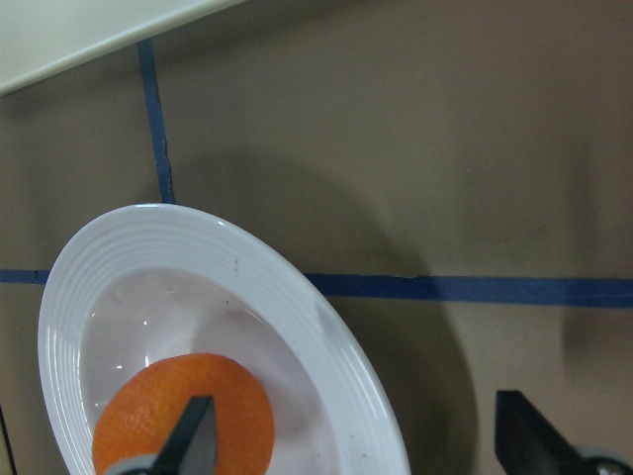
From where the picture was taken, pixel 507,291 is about 163 mm away.
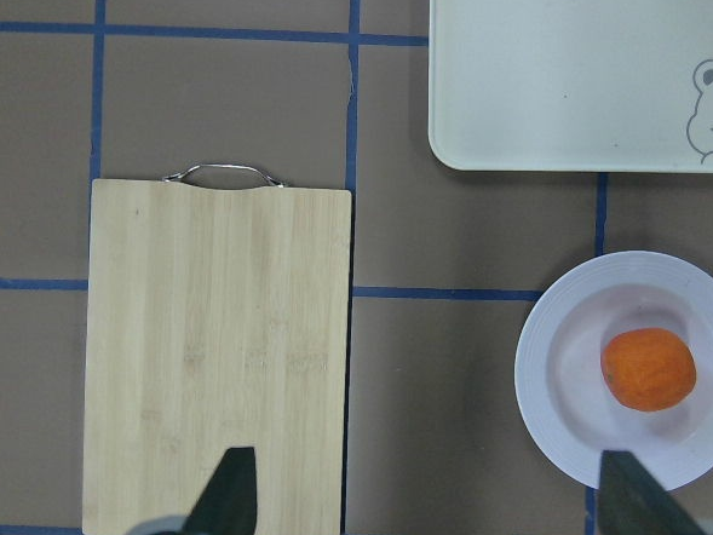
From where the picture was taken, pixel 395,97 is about 535 mm away.
